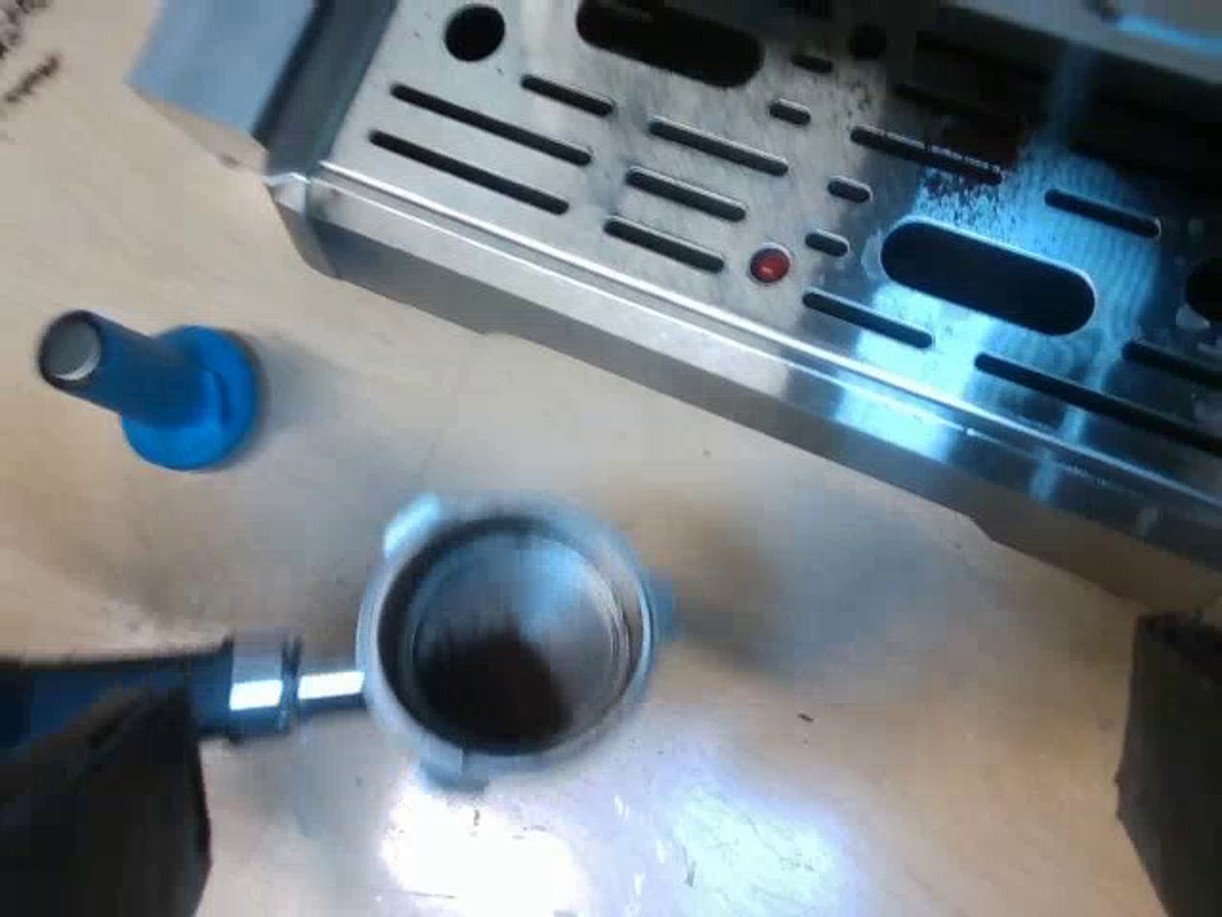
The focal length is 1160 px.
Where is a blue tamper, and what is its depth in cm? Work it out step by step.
Pixel: (172, 392)
Edges: (45, 380), (263, 407)
Size in pixels = √((263 − 45)² + (407 − 380)²) = 220 px
Actual size ≈ 7.3 cm
Depth = focal length × actual size ÷ size in pixels = 1160 × 7.3 ÷ 220 = 38.5 cm
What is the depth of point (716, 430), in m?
0.38
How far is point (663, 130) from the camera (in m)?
0.34
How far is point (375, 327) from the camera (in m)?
0.41
